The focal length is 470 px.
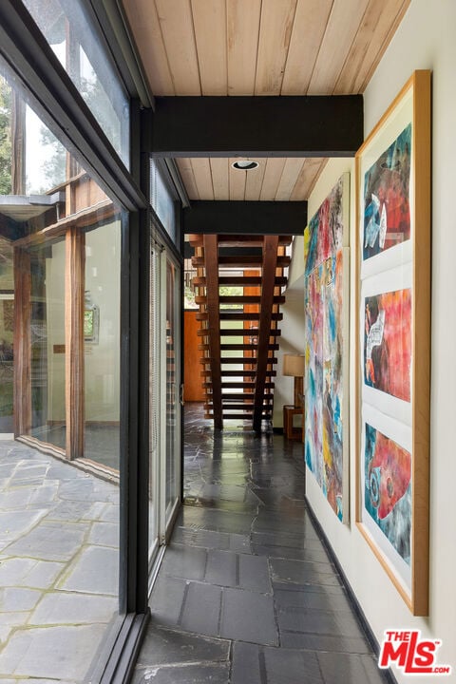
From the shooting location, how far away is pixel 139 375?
7.52 feet

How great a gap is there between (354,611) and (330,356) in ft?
4.58

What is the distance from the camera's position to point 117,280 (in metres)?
2.26

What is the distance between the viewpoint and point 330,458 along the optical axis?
2.90 meters

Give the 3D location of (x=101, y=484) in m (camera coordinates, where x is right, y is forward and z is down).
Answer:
(-0.57, 2.11, 0.64)

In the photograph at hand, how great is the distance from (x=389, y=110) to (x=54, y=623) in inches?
93.8

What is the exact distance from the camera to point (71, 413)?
65.8 inches

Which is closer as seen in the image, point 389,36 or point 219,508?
point 389,36

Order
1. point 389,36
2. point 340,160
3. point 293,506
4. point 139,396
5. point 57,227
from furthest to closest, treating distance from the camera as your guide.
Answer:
1. point 293,506
2. point 340,160
3. point 139,396
4. point 389,36
5. point 57,227

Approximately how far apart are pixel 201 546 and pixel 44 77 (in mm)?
2946

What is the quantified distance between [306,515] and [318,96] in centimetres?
307

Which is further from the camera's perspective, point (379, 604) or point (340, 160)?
point (340, 160)

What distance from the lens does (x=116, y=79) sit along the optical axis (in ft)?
6.49

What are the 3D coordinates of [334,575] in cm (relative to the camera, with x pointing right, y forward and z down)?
(65, 284, 141)

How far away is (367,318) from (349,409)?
1.95ft

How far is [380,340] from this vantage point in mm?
1975

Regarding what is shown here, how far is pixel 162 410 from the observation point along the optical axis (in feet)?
10.6

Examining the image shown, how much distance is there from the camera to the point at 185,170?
337 cm

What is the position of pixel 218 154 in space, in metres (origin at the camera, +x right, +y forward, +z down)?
(-0.05, 2.33, -0.93)

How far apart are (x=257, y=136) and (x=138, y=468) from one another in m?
1.72

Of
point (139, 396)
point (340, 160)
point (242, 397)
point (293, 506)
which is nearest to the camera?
point (139, 396)

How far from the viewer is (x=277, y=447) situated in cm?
632

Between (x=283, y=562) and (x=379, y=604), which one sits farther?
(x=283, y=562)
